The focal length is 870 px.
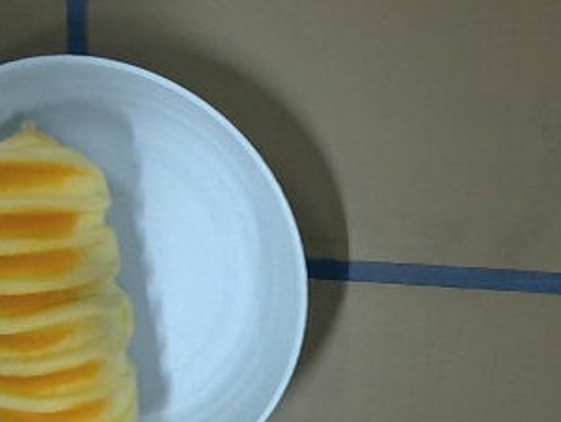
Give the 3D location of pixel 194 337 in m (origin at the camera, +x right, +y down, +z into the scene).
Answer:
(-0.039, 0.058, 0.416)

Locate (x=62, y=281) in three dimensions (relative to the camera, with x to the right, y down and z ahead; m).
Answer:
(-0.090, 0.029, 0.380)

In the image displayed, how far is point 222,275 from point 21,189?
3.69 inches

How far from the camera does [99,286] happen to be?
391mm

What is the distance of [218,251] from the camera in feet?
1.321

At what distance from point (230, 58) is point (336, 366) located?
148 mm

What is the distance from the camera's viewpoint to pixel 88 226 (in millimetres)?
384

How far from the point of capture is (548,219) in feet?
1.198

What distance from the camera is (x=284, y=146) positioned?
386 mm

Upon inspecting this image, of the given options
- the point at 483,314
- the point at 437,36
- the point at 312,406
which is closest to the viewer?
the point at 437,36

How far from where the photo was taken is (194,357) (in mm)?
418

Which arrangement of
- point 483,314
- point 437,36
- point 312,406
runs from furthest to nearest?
point 312,406 > point 483,314 > point 437,36

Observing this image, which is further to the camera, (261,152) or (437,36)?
(261,152)

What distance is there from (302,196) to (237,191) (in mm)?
29

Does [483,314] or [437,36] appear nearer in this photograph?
[437,36]

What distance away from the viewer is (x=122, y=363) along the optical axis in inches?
15.81

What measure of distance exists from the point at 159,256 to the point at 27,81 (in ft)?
0.316

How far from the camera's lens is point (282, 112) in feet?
1.254

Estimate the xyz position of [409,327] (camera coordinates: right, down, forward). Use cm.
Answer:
(5.8, 5.3, 39.1)

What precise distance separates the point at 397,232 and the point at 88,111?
0.147 meters

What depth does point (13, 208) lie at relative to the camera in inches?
14.75

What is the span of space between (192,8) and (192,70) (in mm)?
27

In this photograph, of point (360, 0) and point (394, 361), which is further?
point (394, 361)
